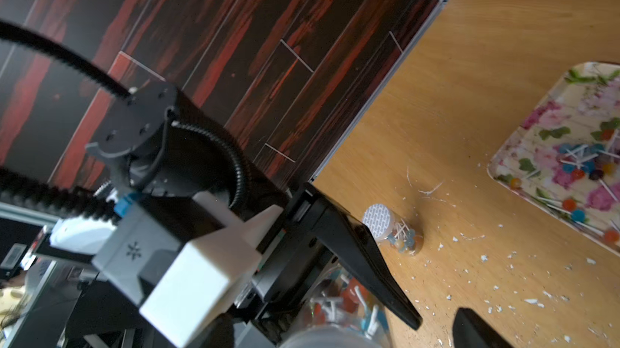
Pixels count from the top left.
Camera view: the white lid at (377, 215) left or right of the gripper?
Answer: Easy: right.
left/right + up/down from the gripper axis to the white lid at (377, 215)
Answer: Shift 0.058 m to the right and 0.128 m down.
